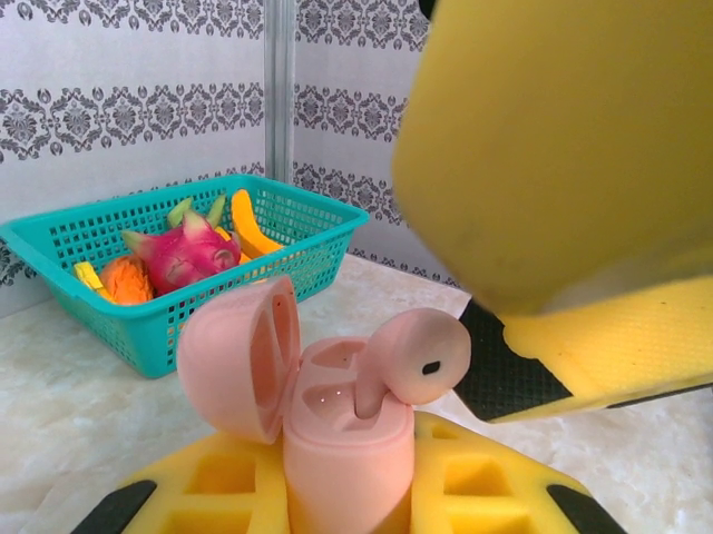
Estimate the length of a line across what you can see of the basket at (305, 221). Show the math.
Physical span ≈ 33.5 cm
Opposite edges: (60, 304), (348, 242)
Span in the image = √((348 − 60)² + (304 − 242)²) = 295 px
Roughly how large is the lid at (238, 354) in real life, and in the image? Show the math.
Physical span ≈ 2.4 cm
Opposite edges: (238, 287), (238, 437)
Span in the image = 437 − 287 = 150 px
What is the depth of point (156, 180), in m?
0.615
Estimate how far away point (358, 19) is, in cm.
64.7
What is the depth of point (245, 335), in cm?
6.1
